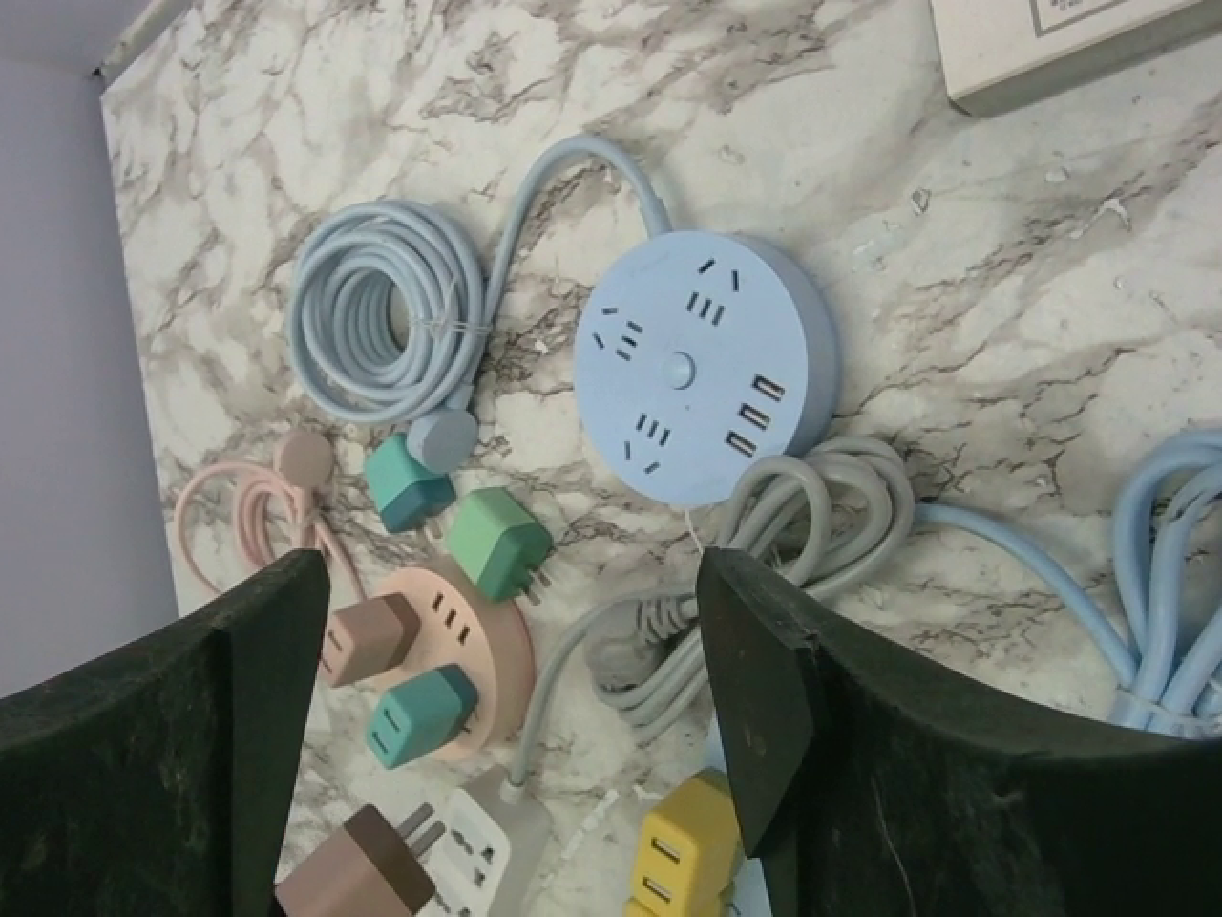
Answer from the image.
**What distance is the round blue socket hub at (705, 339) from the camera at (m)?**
0.318 metres

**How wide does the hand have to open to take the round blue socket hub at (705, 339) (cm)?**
11.0 centimetres

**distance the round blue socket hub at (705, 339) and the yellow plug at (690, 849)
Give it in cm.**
18.7 centimetres

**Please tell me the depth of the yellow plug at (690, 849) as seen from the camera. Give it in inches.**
11.6 inches

